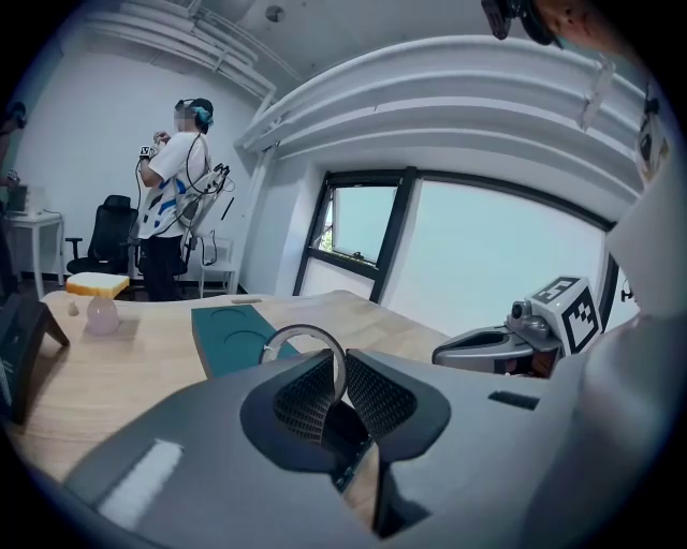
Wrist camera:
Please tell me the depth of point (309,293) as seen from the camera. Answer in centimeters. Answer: 179.2 cm
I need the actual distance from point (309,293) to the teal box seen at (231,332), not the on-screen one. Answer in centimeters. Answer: 154.3 cm
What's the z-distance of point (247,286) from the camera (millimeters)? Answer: 2045 mm
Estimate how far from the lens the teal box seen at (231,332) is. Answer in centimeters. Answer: 26.3 cm
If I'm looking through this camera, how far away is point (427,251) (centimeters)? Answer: 113.6 cm
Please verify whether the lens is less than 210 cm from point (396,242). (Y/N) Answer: Y
